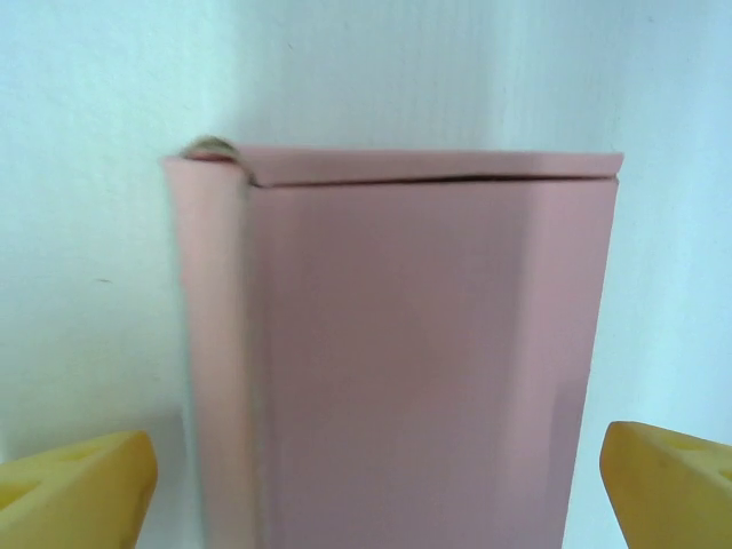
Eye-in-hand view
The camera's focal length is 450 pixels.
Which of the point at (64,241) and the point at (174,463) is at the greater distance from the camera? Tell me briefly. Farther: the point at (174,463)
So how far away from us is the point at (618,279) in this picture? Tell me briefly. I'd estimate 8.0 inches.
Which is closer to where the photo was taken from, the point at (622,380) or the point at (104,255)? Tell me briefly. That's the point at (104,255).
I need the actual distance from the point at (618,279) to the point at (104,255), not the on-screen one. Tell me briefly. About 8.0 inches, straight-line.
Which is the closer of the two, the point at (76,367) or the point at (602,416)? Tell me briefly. The point at (76,367) is closer to the camera.
